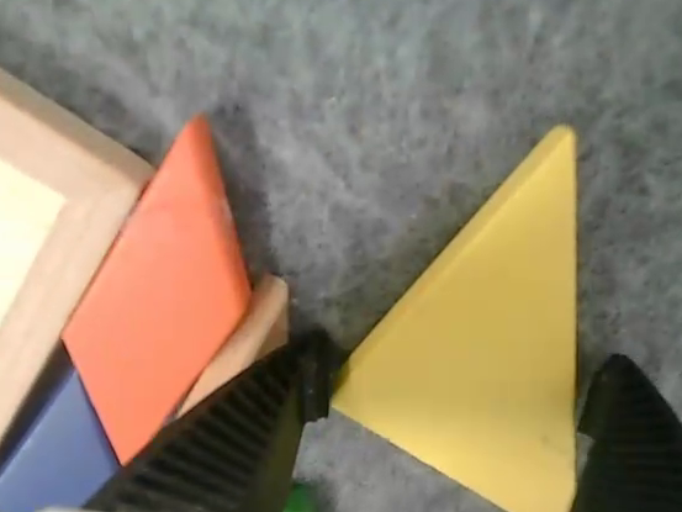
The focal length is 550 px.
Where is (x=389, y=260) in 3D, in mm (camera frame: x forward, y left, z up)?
(108, -9, -1)

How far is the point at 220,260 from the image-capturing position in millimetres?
102

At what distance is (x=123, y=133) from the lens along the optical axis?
0.332ft

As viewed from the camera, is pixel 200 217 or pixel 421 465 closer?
pixel 200 217

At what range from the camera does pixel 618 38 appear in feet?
0.297

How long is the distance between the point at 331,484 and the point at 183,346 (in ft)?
0.171

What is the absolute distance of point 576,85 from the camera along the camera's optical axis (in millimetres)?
94

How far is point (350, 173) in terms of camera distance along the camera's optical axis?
10.2cm

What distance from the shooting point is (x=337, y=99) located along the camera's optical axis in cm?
9.7

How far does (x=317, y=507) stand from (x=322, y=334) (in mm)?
50

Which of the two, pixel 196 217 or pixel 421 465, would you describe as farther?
pixel 421 465

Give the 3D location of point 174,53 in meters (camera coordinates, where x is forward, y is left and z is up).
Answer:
(0.095, 0.028, 0.034)

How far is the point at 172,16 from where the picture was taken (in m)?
0.093

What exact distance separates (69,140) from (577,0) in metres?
0.087

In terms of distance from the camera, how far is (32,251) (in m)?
0.107

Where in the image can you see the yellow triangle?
[486, 359]
